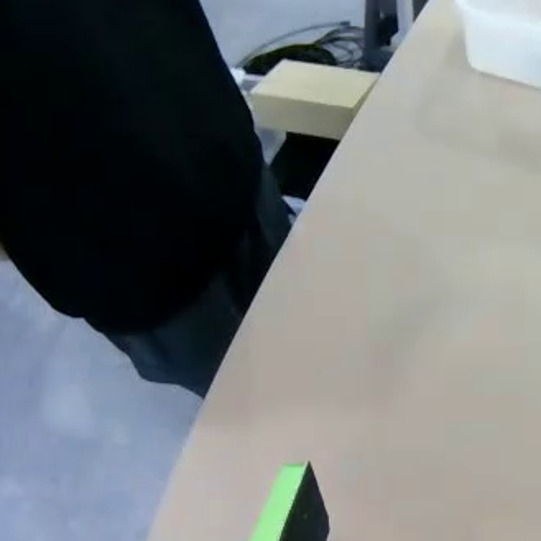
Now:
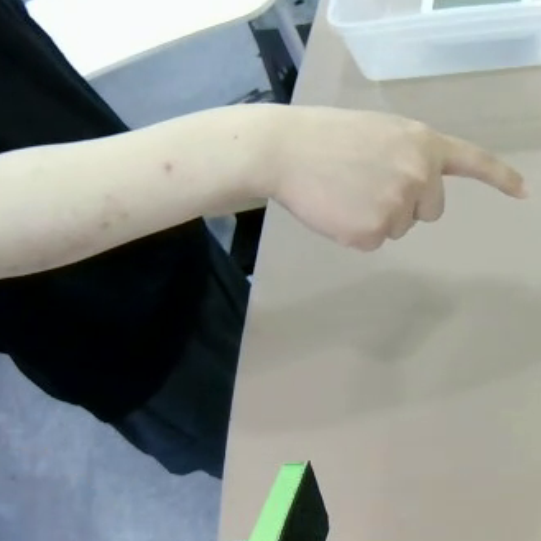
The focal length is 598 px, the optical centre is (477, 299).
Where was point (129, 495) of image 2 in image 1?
[91, 360]
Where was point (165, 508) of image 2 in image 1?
[121, 384]
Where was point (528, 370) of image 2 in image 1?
[526, 390]
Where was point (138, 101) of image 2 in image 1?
out of view
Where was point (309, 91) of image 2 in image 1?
[411, 54]
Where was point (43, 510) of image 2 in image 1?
[4, 344]
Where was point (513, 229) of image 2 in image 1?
out of view
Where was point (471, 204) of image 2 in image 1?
[525, 219]
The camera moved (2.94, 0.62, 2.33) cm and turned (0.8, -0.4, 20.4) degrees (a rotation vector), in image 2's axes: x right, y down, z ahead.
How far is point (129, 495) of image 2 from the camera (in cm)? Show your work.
In image 1: (91, 360)
Lens distortion: too large to triangulate
Estimated depth ≈ 148.9 cm
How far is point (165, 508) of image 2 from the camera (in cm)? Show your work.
In image 1: (121, 384)
Lens distortion: too large to triangulate
Estimated depth ≈ 146.0 cm
